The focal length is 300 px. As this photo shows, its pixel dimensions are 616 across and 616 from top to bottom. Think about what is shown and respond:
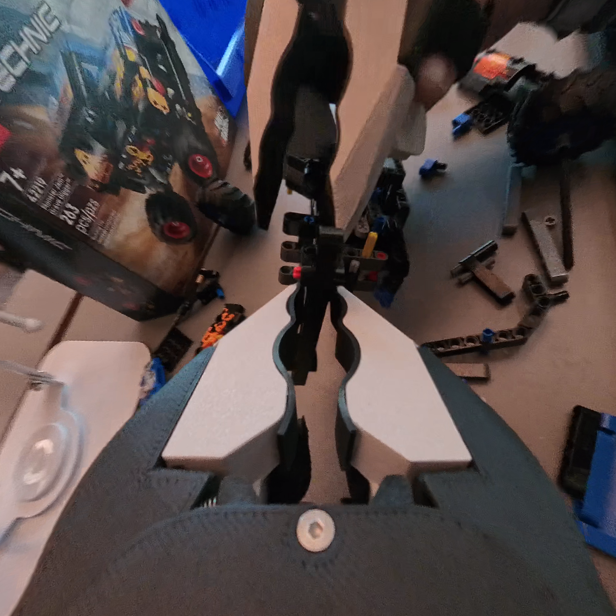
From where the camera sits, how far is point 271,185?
15.6 centimetres

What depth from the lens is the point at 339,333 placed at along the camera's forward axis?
0.342 ft

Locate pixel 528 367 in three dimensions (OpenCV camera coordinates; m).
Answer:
(0.121, 0.033, 0.160)

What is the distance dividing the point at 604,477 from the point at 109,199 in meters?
0.328

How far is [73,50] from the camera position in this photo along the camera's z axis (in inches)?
8.60

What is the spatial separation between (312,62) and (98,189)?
0.169 m

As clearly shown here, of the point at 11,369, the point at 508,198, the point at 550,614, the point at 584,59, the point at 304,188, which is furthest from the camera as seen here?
the point at 11,369

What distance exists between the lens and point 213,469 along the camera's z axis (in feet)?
0.204

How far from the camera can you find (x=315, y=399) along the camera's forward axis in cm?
20.2

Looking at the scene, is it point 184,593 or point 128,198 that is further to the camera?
point 128,198

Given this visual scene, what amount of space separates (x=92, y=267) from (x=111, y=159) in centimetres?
8.1

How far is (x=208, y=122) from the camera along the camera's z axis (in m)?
0.345

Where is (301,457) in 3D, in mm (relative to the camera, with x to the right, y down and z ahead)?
(-4, 94, 187)

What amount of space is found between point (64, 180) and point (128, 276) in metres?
0.071

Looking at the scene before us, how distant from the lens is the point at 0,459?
303 mm

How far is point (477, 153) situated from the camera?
0.235 metres

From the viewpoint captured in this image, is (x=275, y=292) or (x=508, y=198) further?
(x=275, y=292)

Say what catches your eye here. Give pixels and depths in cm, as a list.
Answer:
- printed set box (73, 145): 21.1 cm
- grey table (466, 199): 22.2 cm
- half-built black brick chassis (332, 255): 11.2 cm
